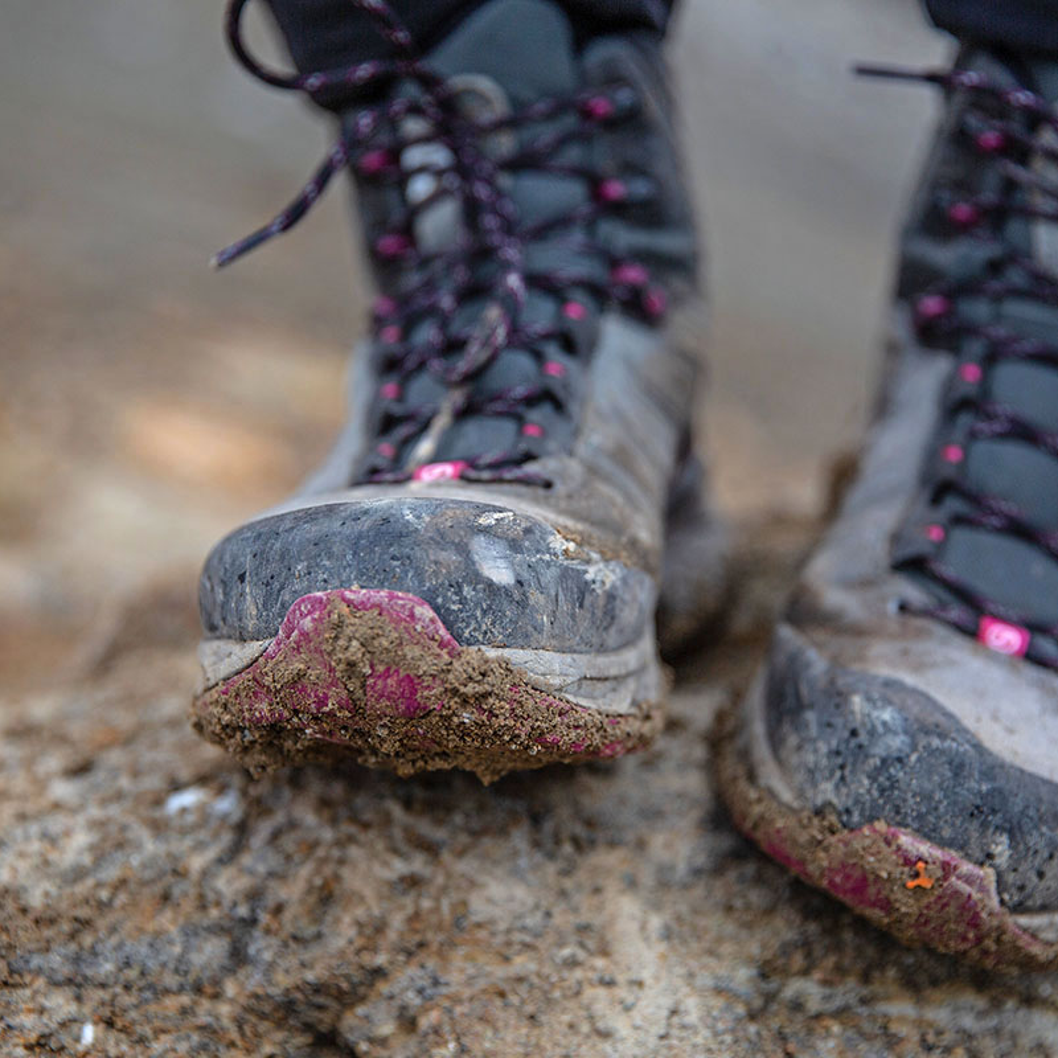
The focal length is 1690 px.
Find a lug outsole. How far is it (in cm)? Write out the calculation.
Position in the image: (400, 697)
Opposite edges: (209, 687), (657, 729)
Span in the image = √((657 - 209)² + (729 - 687)²) = 450 px
Physical span ≈ 9.5 cm
Depth = focal length · physical span / span in the image = 1690 · 9.5 / 450 = 35.7 cm
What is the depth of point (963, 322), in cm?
46.9
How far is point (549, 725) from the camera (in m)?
0.364
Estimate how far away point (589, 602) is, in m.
0.377
